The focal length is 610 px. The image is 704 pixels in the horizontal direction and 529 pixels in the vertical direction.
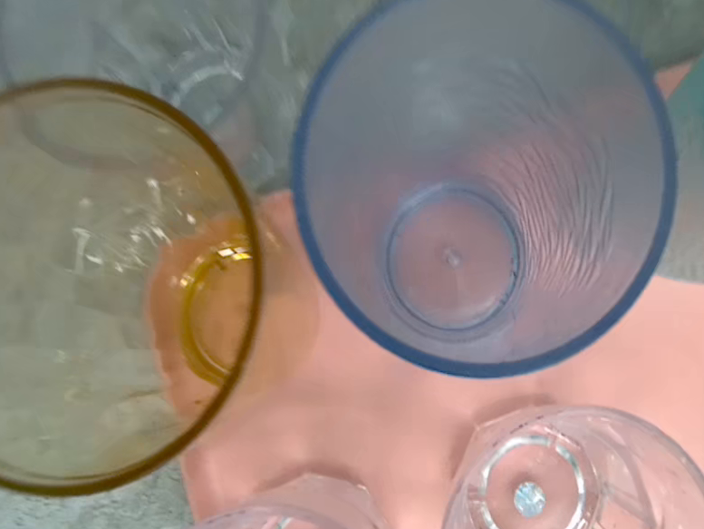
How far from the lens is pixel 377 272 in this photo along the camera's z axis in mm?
135

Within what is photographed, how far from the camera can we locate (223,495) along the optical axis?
27.0cm

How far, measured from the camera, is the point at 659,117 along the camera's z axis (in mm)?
126

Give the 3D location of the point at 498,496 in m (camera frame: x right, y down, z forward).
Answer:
(0.064, 0.094, 0.254)

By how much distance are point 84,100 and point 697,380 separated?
0.248 meters

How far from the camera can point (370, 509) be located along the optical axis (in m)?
0.256

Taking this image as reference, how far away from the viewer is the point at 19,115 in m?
0.145

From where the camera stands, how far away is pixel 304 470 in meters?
0.267

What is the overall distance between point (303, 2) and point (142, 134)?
170 millimetres

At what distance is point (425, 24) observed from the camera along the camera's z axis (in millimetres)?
136

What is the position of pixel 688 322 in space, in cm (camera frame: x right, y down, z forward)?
(14.9, 2.4, 25.2)

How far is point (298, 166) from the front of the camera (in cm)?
13.5

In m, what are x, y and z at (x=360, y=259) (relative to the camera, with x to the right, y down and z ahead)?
(0.003, -0.001, 0.135)

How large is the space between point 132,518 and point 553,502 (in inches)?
7.17

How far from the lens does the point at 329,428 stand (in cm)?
26.7
